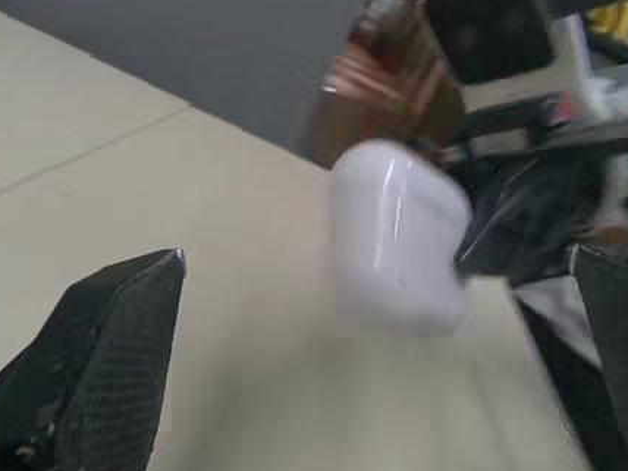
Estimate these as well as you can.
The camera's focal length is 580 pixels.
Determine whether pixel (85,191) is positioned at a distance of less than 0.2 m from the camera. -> No.
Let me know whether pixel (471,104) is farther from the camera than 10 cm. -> Yes.
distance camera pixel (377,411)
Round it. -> 30 cm.
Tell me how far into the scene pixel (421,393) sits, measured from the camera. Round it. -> 33 cm.
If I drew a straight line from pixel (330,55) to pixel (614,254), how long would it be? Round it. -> 73 cm.
